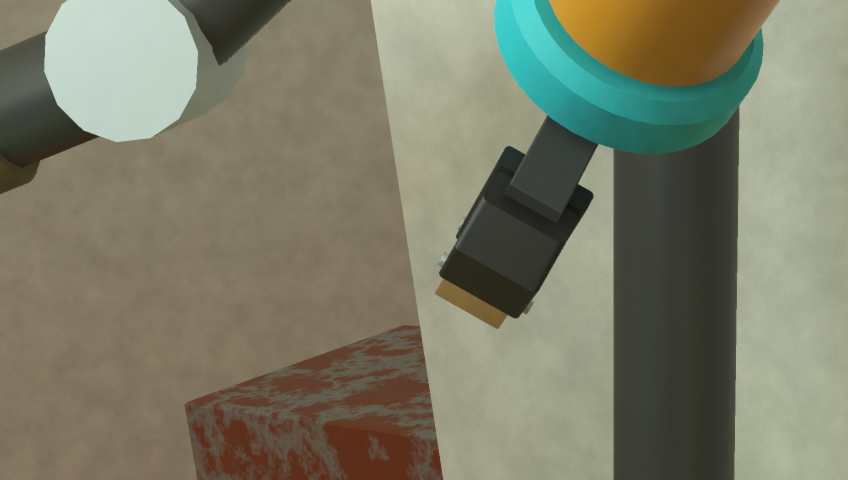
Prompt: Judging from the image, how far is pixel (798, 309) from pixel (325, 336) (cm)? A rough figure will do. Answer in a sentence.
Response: A straight line from pixel (798, 309) to pixel (325, 336) would be 301 centimetres long.

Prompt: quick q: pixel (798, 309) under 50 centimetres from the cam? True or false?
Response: False

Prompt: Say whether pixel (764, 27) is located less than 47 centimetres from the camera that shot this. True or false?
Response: False

